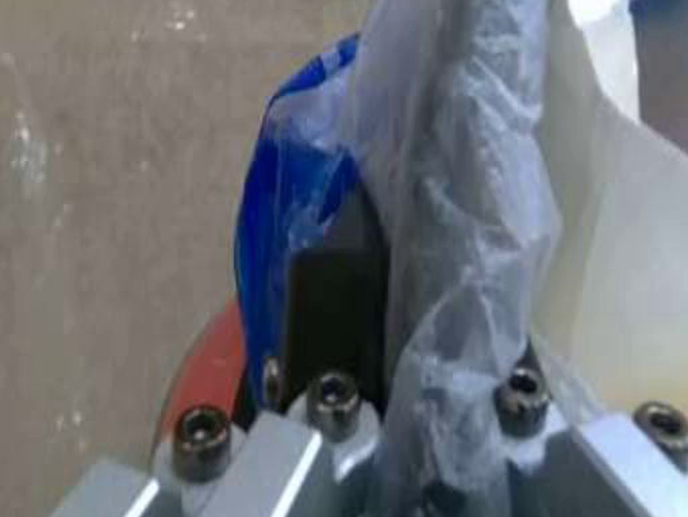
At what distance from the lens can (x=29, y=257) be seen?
44.8cm

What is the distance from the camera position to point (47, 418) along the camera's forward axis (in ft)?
1.390

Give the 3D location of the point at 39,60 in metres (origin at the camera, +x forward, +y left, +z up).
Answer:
(0.494, 0.232, 0.114)

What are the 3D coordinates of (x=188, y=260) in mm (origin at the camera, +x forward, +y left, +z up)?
(497, 117, -1)

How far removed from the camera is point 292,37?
1.980ft

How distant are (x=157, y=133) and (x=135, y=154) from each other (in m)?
0.024

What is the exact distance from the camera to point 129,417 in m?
0.445

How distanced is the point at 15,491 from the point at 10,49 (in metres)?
0.246

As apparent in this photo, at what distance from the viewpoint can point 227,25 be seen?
57.6 centimetres

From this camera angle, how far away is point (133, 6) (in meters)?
0.544

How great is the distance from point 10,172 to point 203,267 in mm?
145

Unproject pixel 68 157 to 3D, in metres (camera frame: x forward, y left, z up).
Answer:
(0.481, 0.203, 0.056)

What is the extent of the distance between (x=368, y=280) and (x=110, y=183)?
0.421 metres

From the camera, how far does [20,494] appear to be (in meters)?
0.405

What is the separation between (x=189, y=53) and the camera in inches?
21.72

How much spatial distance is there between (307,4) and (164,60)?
152 mm

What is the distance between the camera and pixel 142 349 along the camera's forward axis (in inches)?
18.20
